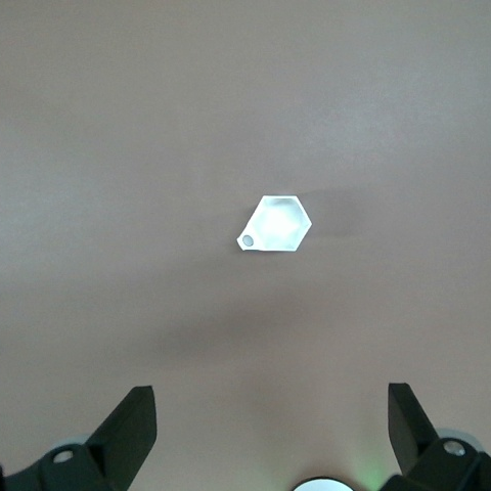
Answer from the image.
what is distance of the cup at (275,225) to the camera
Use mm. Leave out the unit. 651
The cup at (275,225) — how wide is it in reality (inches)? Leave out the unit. 4.2
